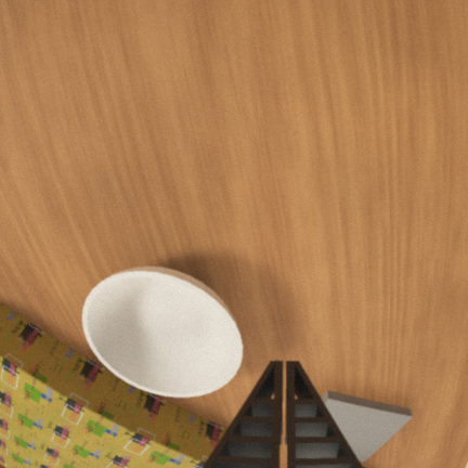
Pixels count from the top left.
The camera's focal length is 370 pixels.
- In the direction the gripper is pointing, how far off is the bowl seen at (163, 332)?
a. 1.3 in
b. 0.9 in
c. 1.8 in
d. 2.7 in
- d. 2.7 in
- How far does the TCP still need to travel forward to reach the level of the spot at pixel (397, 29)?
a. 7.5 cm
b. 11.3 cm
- a. 7.5 cm
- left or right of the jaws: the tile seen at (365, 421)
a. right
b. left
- a. right
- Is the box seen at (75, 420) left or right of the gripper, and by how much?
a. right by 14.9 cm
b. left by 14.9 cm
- b. left by 14.9 cm
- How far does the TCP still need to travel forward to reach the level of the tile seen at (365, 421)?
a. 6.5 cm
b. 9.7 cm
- a. 6.5 cm
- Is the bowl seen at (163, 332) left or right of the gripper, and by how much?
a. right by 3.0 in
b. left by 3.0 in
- b. left by 3.0 in
